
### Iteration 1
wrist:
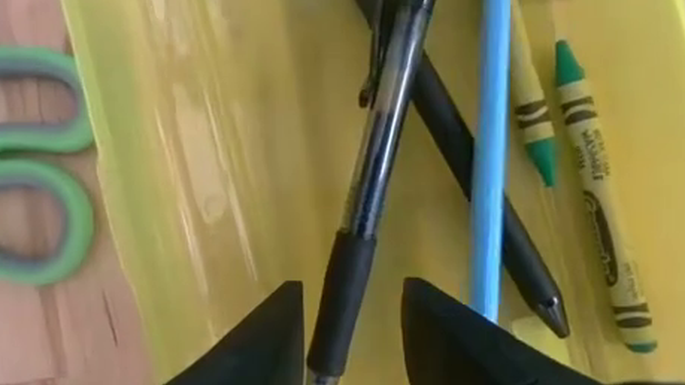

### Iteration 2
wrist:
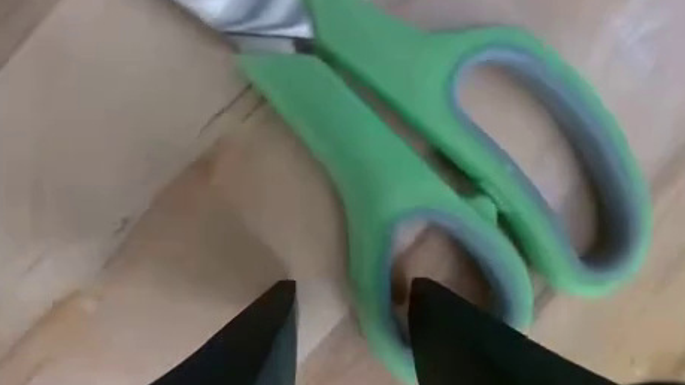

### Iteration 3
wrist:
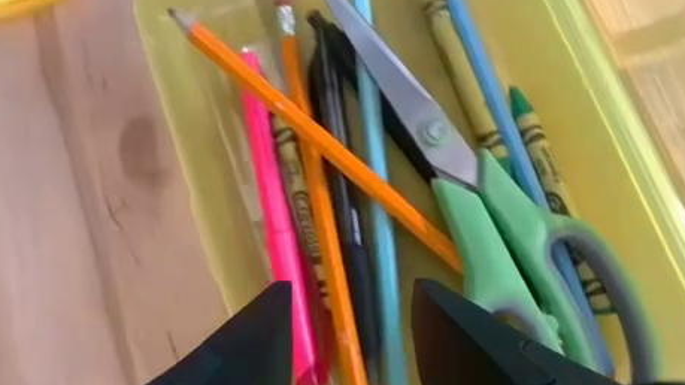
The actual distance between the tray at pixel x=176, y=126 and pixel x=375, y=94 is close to 8 cm.
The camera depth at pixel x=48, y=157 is 19 cm.
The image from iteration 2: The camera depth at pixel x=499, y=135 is 12 cm.
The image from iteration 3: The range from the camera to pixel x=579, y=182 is 19 cm.
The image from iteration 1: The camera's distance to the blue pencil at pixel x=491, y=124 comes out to 13 cm.
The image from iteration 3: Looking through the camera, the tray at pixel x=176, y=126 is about 20 cm away.
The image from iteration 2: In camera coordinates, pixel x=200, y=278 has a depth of 10 cm.
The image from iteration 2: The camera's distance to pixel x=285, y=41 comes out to 10 cm.
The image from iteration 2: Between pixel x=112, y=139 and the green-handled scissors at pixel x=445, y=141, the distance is 7 cm.
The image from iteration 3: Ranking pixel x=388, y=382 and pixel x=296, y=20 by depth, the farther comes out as pixel x=296, y=20.
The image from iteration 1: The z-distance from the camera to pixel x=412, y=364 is 9 cm.
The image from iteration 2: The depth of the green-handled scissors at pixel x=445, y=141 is 10 cm.
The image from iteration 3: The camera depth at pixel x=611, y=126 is 17 cm.
